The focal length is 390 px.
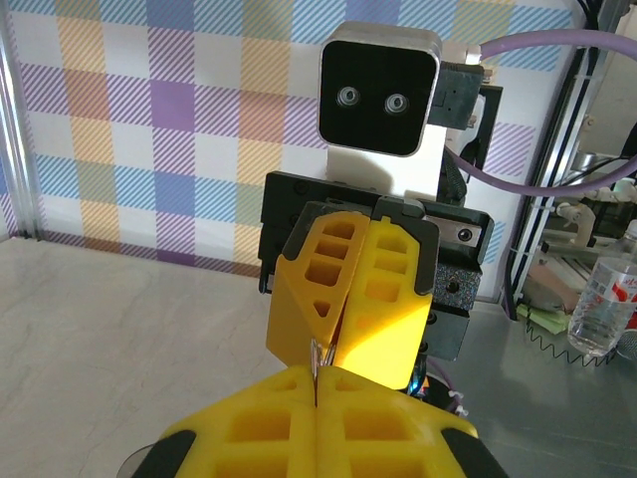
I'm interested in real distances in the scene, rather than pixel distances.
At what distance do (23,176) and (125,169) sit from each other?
0.220m

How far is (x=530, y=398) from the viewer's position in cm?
53.9

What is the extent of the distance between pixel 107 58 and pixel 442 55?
2.570ft

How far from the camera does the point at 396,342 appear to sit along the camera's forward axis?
4.35 inches

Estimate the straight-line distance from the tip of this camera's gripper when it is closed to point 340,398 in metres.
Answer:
0.020

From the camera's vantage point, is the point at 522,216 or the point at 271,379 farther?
the point at 522,216

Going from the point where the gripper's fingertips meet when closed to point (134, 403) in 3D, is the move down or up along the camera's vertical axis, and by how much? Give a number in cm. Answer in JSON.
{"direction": "down", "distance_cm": 15.8}

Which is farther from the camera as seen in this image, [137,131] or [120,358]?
[137,131]

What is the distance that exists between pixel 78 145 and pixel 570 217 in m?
1.263

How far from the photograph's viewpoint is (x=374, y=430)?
0.074 metres

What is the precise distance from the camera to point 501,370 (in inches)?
23.12

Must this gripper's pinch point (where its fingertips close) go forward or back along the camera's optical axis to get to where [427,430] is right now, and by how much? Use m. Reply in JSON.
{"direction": "back", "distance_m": 0.030}

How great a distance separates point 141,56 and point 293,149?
0.329 metres

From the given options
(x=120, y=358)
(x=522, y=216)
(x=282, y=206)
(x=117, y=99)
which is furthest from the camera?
(x=117, y=99)

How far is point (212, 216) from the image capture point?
82.3 centimetres

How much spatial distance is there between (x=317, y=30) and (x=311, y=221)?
0.625m

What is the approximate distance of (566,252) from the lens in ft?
3.516

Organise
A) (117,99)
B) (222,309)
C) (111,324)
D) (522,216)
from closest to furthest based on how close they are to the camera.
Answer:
(111,324), (222,309), (522,216), (117,99)

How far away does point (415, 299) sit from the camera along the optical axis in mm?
116

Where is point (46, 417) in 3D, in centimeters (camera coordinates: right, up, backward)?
(-29.5, -19.6, -42.7)

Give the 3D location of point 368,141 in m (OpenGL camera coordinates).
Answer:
(0.023, 0.040, -0.159)

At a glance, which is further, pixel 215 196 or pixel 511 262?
pixel 215 196

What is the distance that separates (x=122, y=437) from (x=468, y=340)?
1.715 feet

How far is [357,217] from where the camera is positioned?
144 mm

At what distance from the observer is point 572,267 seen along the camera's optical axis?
3.300 ft

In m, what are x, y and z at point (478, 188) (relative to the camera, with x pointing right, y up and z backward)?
(0.302, 0.094, -0.712)

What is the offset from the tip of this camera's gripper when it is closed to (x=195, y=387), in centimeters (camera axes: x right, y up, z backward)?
(-14.9, -15.2, -40.0)
